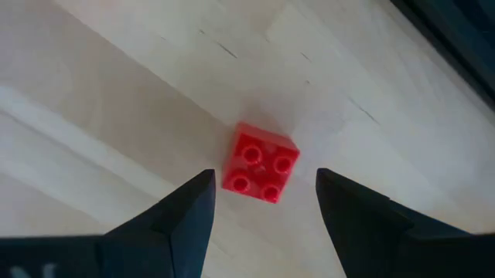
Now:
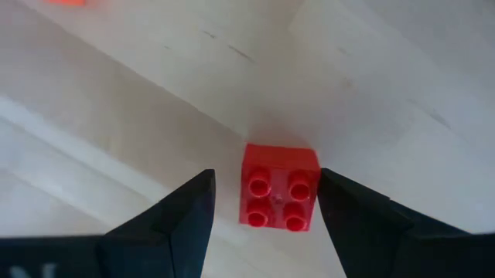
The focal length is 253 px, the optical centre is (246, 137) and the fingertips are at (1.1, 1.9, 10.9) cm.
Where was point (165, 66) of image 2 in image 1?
[159, 55]
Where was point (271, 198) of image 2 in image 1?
[256, 169]
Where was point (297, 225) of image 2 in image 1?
[272, 195]
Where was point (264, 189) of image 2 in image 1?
[254, 157]
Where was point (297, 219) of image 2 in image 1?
[274, 189]
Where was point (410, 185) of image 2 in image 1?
[356, 166]
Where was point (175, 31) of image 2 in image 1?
[171, 24]
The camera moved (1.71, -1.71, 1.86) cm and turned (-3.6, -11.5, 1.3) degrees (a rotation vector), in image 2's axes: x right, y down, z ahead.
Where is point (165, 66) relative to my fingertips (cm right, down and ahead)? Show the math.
Match in image 1: (159, 55)
Lens distortion: small
Without the rotation = (159, 55) rotated by (3.6, 11.5, -1.3) degrees = (210, 43)
Shift in x = 210 - 165 = 45 px
Pixels from centre = 210 - 246 = -36 px
Depth = (focal length * move right - pixels from centre * move ahead) / shift = (253 * 1.71 - (-36) * 1.86) / 45 = (432.63 - (-66.96)) / 45 = 499.59 / 45 = 11.1 cm
Right of the camera = (x - centre x) * depth / focal length = (165 - 246) * 11.1 / 253 = -3.6 cm
Down from the camera = (y - centre y) * depth / focal length = (66 - 137) * 11.1 / 253 = -3.1 cm
Offset = (right, down, depth) - fingertips = (-3.6, -3.1, 11.1) - (1.1, 1.9, 10.9) = (-4.7, -5.0, 0.2) cm
If I closed now, would that point be between the fingertips? no
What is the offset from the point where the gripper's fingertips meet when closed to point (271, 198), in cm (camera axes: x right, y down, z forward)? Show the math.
Match in image 1: (256, 169)
Lens distortion: small
Without the rotation = (256, 169) rotated by (3.6, 11.5, -1.3) degrees = (308, 153)
Shift in y = 153 - 198 = -45 px
Pixels from centre = 153 - 137 = 16 px
Depth = (focal length * move down - pixels from centre * move ahead) / shift = (253 * (-1.71) - 16 * 1.86) / (-45) = (-432.63 - 29.76) / (-45) = -462.39 / (-45) = 10.3 cm
Right of the camera = (x - centre x) * depth / focal length = (271 - 246) * 10.3 / 253 = 1.0 cm
Down from the camera = (y - centre y) * depth / focal length = (198 - 137) * 10.3 / 253 = 2.5 cm
Offset = (right, down, depth) - fingertips = (1.0, 2.5, 10.3) - (1.1, 1.9, 10.9) = (-0.1, 0.6, -0.6) cm
If I closed now, would that point be between the fingertips? yes
